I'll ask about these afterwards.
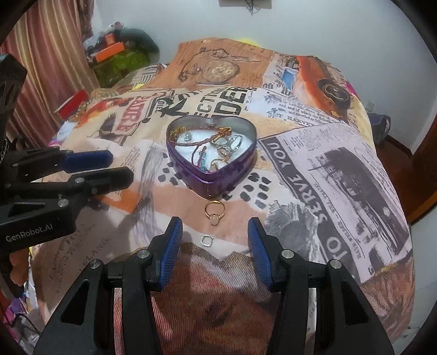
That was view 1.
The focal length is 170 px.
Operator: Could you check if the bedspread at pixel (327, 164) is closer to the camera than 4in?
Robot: No
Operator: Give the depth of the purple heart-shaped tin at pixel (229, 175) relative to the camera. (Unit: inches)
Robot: 6.0in
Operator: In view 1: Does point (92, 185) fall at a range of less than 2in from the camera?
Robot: No
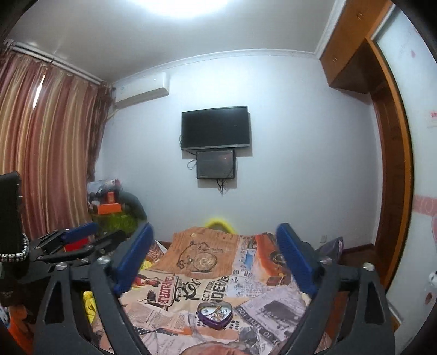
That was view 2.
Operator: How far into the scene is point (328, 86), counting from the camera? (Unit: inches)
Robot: 55.6in
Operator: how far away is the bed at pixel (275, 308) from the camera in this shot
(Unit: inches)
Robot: 14.8in
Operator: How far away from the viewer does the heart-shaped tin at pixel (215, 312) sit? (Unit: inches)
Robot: 14.6in
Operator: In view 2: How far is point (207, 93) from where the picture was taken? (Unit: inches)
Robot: 68.5in
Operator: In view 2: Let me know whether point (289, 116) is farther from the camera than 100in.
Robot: No
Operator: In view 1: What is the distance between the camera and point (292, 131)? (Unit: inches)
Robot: 8.5in
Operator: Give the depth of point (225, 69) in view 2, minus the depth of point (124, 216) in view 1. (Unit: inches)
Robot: 60.8in
